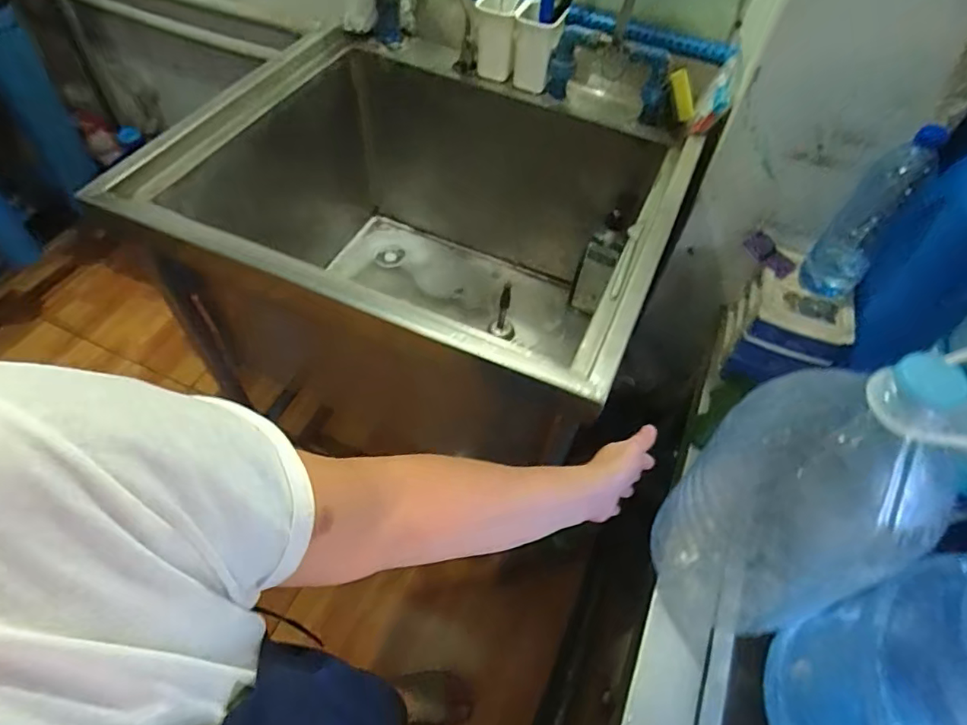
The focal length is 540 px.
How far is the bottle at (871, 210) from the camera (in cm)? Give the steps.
Opposite edges: (931, 123), (816, 295)
Real size ≈ 29.0 cm
Size in pixels = √((931 - 816)² + (295 - 123)²) = 207 px
Distance = focal length × real size / size in pixels = 540 × 29.0 / 207 = 75.7 cm
